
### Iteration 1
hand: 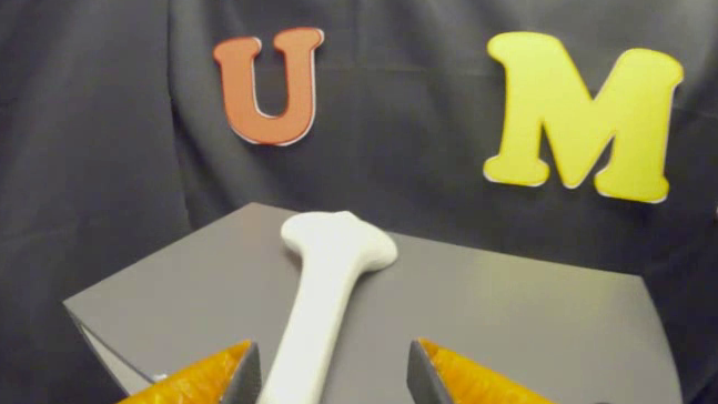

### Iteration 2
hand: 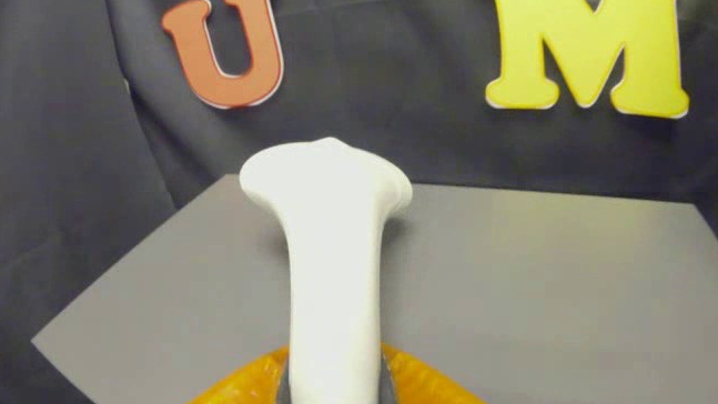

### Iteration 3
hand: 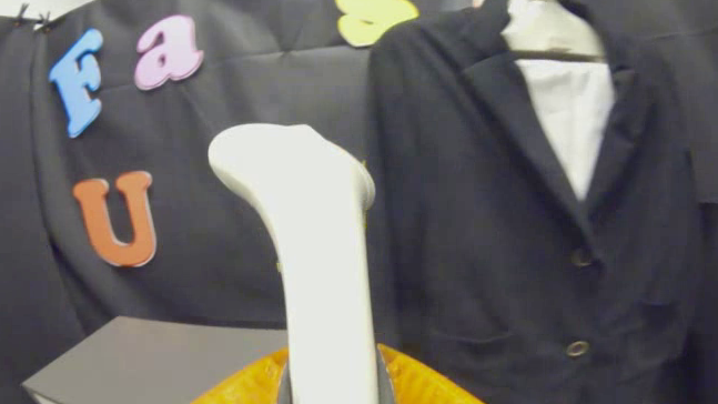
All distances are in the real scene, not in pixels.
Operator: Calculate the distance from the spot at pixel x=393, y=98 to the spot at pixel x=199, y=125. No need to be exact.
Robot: 23 inches
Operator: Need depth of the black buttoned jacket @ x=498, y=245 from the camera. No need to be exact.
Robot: 12 inches
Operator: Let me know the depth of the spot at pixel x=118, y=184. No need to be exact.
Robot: 30 inches
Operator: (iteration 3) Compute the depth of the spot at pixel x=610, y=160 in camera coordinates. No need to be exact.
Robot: 12 inches
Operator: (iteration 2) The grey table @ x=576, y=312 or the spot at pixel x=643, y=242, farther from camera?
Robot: The spot at pixel x=643, y=242
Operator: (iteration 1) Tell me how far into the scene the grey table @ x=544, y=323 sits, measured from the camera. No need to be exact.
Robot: 10 inches
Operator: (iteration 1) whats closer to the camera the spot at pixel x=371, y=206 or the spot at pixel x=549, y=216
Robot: The spot at pixel x=549, y=216
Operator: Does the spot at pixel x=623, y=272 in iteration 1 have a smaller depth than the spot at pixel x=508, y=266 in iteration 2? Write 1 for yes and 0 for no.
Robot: 0
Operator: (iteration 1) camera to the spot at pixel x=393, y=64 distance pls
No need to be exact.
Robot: 23 inches
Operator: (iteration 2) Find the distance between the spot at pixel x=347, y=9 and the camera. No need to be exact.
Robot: 18 inches
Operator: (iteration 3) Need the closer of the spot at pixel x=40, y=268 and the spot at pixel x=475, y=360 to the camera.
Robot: The spot at pixel x=475, y=360
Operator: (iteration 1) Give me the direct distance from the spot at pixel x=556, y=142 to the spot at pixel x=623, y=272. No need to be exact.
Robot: 14 inches
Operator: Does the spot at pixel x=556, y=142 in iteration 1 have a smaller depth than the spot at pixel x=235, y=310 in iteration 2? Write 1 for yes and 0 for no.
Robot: 0
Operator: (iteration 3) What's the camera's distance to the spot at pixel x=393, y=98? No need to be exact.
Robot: 13 inches
